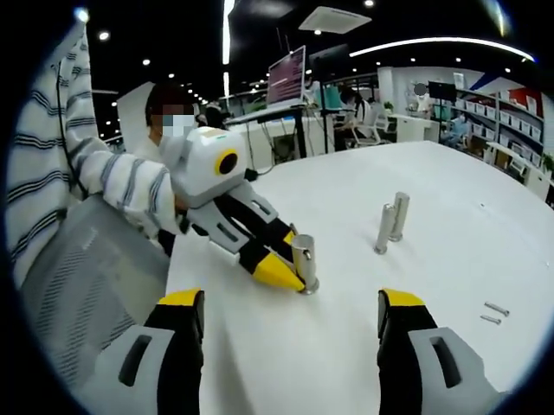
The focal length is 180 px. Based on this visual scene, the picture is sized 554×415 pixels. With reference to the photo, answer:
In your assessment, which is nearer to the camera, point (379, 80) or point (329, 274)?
point (329, 274)

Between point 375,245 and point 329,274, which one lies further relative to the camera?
point 375,245

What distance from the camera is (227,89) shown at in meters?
4.337

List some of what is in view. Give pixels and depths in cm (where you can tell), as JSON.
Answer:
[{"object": "striped sleeve", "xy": [103, 174]}, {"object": "held pin", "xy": [304, 264], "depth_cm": 15.2}]

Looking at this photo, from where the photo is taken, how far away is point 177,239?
0.940ft

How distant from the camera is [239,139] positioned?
0.515ft

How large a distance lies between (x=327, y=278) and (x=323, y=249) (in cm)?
4.7

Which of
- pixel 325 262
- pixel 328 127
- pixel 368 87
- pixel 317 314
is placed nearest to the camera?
pixel 317 314

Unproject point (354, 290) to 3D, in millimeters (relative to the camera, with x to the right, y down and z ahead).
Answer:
(70, 80, 166)

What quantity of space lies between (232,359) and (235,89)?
5877 mm

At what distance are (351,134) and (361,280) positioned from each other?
2233 millimetres

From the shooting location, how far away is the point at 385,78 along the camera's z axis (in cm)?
388.1

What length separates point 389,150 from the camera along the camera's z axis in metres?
0.570

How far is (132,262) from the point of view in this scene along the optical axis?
18.3cm

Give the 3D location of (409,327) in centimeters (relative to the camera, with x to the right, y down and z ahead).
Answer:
(8.1, 7.5, 8.2)

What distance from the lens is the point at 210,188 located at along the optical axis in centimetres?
16.2

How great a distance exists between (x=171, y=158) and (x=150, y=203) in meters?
0.090

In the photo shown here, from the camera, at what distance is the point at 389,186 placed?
0.344 metres
